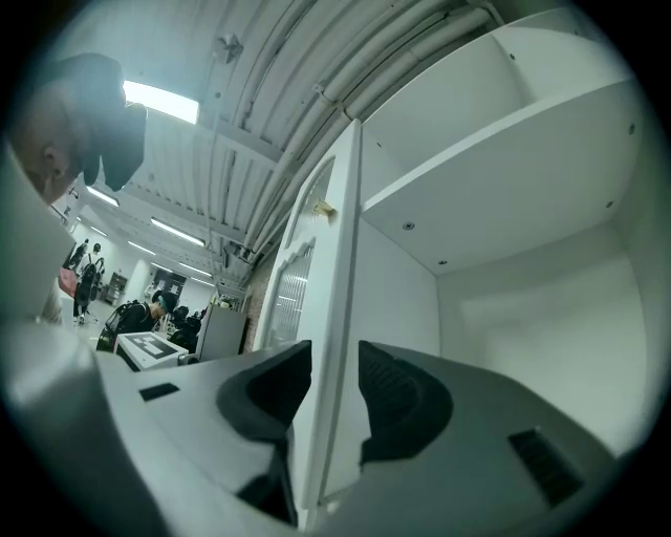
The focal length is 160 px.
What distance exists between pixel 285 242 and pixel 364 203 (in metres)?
0.257

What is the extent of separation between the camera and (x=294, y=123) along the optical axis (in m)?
1.019

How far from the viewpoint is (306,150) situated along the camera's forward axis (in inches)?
48.69

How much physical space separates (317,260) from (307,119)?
1.025 meters

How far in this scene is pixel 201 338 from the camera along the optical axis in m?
1.521

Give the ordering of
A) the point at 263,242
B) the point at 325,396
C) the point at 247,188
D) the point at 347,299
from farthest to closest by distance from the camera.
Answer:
the point at 263,242, the point at 247,188, the point at 347,299, the point at 325,396

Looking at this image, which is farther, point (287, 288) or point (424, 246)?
point (287, 288)

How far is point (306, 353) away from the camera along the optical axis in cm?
9.1

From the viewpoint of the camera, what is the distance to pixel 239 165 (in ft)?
4.592

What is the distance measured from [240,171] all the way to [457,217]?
205.1 cm

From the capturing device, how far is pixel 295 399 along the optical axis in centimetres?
7.4

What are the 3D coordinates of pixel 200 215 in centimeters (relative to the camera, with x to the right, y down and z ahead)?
(-234.4, -88.6, 221.0)

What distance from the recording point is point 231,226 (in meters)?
2.493

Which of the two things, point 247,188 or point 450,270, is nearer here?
point 450,270

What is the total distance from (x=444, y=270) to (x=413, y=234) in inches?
4.93

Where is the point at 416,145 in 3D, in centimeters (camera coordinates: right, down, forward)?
(21.0, -31.2, 32.3)

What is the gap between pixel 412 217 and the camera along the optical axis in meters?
0.169

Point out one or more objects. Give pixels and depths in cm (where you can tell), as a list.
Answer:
- door [339, 242]: 15.0 cm
- cabinet [524, 146]
